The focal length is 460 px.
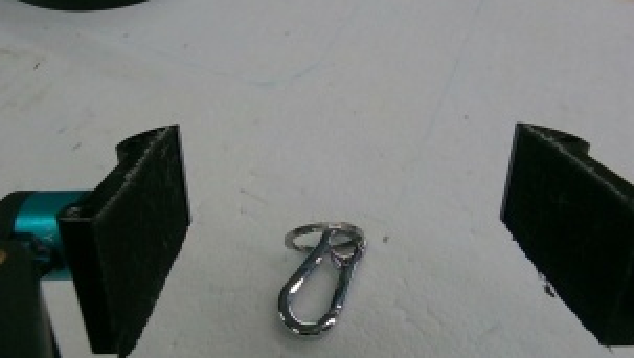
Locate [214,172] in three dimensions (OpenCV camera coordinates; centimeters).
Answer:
(-4.7, -0.3, 20.5)

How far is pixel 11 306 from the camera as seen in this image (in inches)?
2.23

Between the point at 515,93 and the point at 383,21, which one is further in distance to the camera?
the point at 383,21

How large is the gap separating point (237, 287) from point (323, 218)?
46 millimetres

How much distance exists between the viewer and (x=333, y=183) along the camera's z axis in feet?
0.67

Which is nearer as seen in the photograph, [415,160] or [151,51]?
[415,160]

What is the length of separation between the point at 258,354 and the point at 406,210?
8.6cm

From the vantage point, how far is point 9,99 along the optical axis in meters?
0.23

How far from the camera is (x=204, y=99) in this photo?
0.768 ft

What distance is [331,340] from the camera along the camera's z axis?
162 millimetres

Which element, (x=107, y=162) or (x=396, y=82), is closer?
(x=107, y=162)

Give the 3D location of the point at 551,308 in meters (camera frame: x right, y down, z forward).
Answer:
(0.089, 0.049, 0.173)

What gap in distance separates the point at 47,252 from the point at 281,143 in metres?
0.15

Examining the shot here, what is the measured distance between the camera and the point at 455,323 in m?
0.17

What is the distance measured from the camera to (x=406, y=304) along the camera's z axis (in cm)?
17.1

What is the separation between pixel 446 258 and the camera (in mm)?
184

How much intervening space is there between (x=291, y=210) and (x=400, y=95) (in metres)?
0.09

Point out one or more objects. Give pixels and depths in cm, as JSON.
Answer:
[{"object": "shiny silver metal clip", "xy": [321, 277], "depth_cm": 17.7}, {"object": "white table sheet", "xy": [453, 84], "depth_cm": 24.7}]
